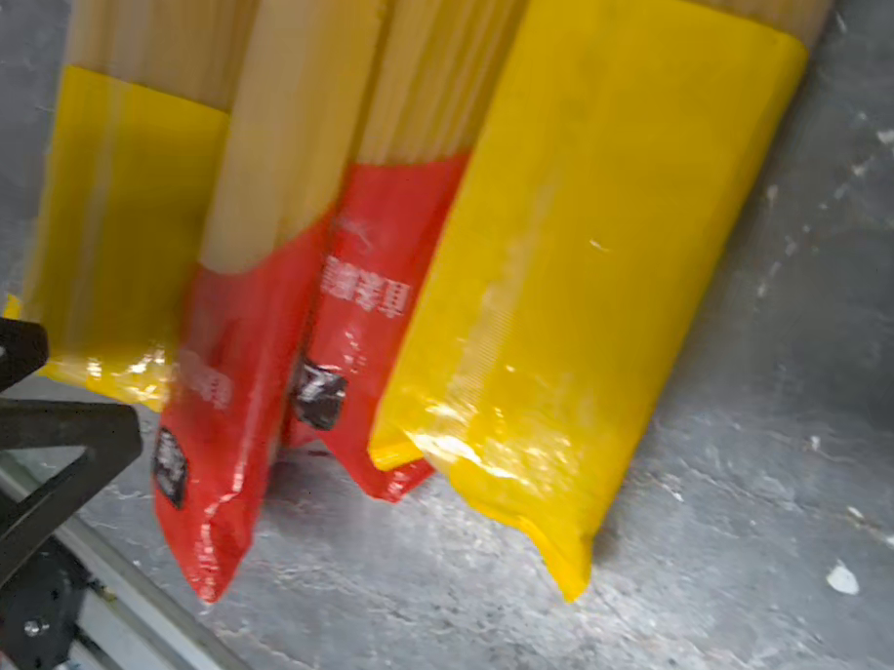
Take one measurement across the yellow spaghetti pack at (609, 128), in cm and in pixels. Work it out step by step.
Real span ≈ 7.8 cm
Endpoints: (498, 81), (749, 188)
Span in pixels = √((749 - 498)² + (188 - 81)²) = 273 px
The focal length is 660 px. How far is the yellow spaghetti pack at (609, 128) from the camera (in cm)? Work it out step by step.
Distance from the camera = focal length × real span / span in pixels = 660 × 7.8 / 273 = 18.9 cm
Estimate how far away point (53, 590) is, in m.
0.35
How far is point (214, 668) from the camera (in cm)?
30.6
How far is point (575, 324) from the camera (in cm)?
19.0
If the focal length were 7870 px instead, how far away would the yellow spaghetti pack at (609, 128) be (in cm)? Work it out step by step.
Distance from the camera = focal length × real span / span in pixels = 7870 × 7.8 / 273 = 224.9 cm
